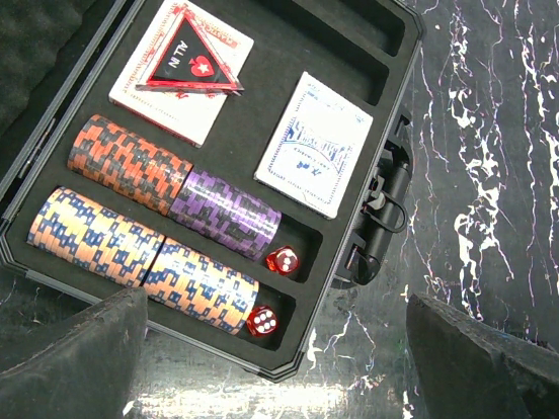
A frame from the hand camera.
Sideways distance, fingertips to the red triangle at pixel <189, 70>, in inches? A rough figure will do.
left 2
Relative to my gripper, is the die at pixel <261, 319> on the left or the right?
left
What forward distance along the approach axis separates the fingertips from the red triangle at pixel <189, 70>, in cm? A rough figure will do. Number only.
19
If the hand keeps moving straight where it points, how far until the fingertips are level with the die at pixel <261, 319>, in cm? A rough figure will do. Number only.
7
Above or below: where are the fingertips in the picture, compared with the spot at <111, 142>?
below
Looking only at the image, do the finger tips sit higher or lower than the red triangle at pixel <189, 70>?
lower
